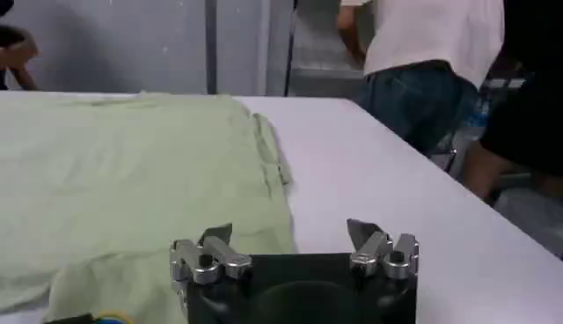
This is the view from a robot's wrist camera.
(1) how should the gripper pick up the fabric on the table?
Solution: pinch a loose edge gently and lift slowly so it doesn't snag or stretch.
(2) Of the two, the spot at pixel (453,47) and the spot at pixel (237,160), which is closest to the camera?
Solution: The spot at pixel (237,160).
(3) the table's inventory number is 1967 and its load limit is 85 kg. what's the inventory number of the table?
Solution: the table's inventory number is 1967.
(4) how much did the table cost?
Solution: i can't tell the table's price from a photo.
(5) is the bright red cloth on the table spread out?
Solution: it's pale green, not red
